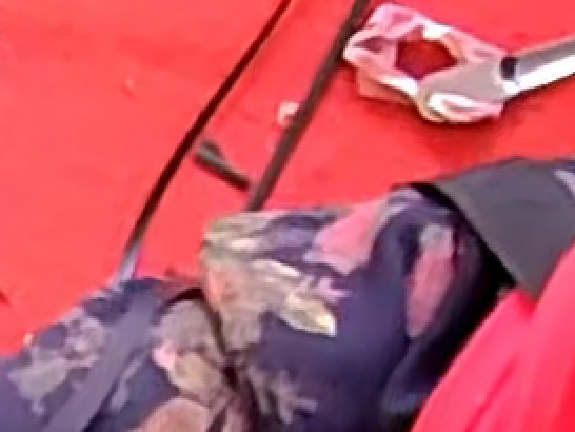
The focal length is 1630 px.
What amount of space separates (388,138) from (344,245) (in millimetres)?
411

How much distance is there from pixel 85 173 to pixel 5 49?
0.303 ft

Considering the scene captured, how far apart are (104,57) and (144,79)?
0.028 m

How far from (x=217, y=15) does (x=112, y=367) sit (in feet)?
1.683

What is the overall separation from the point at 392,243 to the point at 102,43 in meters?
0.494

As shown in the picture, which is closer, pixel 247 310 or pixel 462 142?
pixel 247 310

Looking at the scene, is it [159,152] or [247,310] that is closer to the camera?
[247,310]

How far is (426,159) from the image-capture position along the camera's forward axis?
0.937 m

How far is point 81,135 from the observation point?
3.109ft

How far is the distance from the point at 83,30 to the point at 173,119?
8.1cm

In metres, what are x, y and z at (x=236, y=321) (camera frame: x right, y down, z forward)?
(-0.015, 0.032, 0.490)

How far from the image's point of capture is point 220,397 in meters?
0.479

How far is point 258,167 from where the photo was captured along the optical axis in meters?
0.939

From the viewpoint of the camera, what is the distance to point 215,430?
0.473 metres

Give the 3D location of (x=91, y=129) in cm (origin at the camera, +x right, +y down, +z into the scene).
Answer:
(-11.4, -5.1, 95.0)

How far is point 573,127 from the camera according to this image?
95.9cm

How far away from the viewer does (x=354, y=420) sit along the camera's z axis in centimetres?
47.0

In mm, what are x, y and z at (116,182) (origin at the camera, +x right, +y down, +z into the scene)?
(-99, -20, 945)

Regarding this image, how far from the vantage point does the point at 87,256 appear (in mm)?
938

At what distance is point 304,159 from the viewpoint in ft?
3.067
